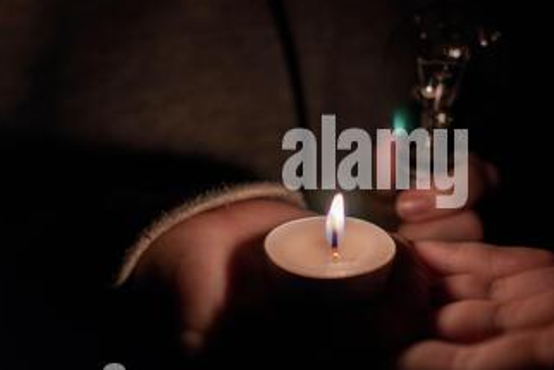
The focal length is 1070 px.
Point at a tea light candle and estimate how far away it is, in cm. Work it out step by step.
Position in the image: (331, 253)
Endpoints: (265, 250), (393, 259)
Span in pixels = √((393 - 265)² + (259 - 250)²) = 128 px
Physical span ≈ 3.8 cm
Distance from the camera = focal length × physical span / span in pixels = 1070 × 3.8 / 128 = 31.8 cm
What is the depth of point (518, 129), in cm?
44.8
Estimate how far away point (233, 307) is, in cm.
31.4
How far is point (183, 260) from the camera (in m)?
0.33
